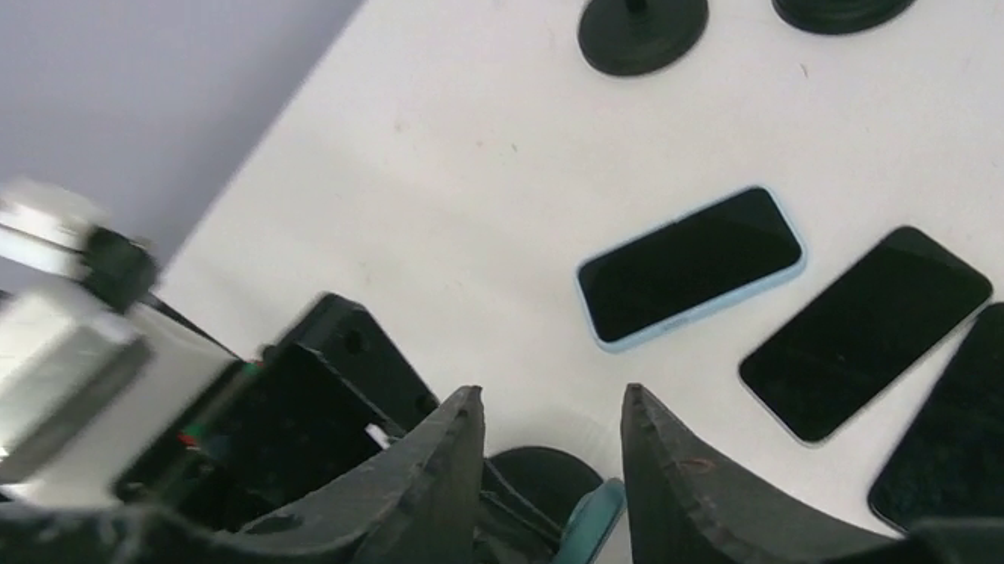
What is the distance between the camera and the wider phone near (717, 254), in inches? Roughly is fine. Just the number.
18

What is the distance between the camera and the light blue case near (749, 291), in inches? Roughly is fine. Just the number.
17

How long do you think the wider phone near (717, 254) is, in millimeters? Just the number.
151

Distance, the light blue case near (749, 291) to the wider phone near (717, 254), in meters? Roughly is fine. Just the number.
0.03

